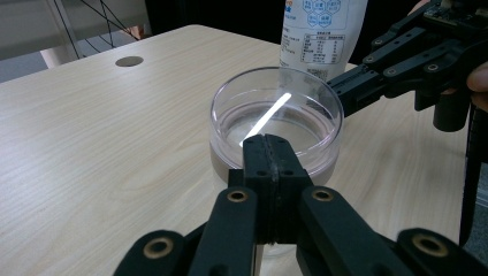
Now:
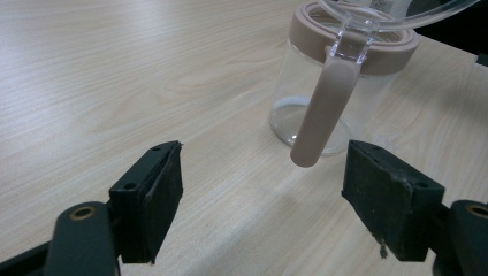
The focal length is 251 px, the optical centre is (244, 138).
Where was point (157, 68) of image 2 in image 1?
[103, 171]
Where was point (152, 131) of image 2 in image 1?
[91, 262]
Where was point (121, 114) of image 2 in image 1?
[58, 244]
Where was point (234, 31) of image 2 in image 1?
[186, 105]
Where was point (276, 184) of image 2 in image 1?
out of view
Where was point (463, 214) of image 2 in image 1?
on the gripper
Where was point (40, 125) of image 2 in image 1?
out of view
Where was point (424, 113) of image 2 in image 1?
[380, 173]
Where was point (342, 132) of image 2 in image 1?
hidden
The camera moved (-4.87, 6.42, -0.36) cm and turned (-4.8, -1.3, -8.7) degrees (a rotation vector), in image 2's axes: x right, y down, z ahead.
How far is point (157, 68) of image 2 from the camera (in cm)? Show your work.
Same point in image 1: (103, 171)
Lens distortion: small
With the camera's turn undone = (103, 171) rotated by (4.8, 1.3, 8.7) degrees = (109, 129)
Disparity in y = 129 - 68 = 61 px
Pixels from centre = 129 - 138 = -9 px
Depth = (focal length · move down - pixels from centre · move ahead) / disparity = (251 · 6.42 - (-9) · (-0.36)) / 61 = (1611.42 - 3.24) / 61 = 1608.18 / 61 = 26.4 cm
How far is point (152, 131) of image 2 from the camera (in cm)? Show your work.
Same point in image 1: (91, 262)
Lens distortion: small
With the camera's turn undone = (91, 262) rotated by (4.8, 1.3, 8.7) degrees = (89, 213)
Disparity in y = 213 - 131 = 82 px
Pixels from centre = 213 - 138 = 75 px
Depth = (focal length · move down - pixels from centre · move ahead) / disparity = (251 · 6.42 - 75 · (-0.36)) / 82 = (1611.42 - (-27)) / 82 = 1638.42 / 82 = 20.0 cm
